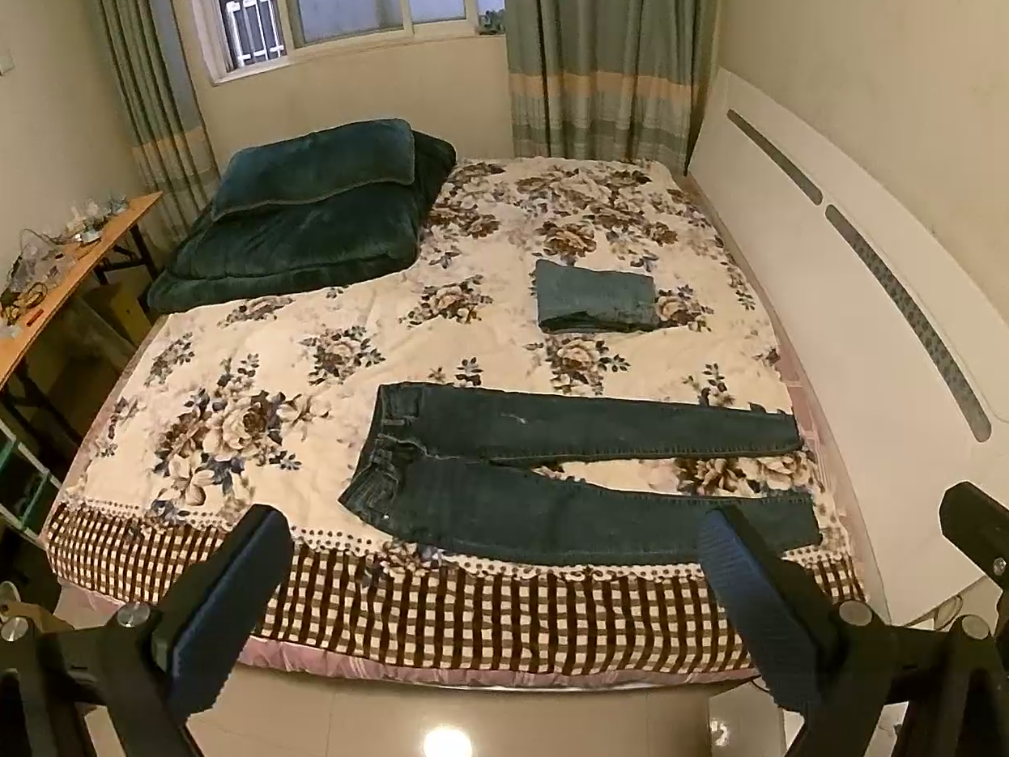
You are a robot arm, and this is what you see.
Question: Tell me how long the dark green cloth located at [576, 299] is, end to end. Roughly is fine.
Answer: Around 28 centimetres, longest side.

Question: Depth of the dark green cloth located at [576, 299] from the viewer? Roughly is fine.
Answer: I'd say 110 centimetres.

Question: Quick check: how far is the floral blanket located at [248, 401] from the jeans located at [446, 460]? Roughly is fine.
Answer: Close to 48 centimetres.

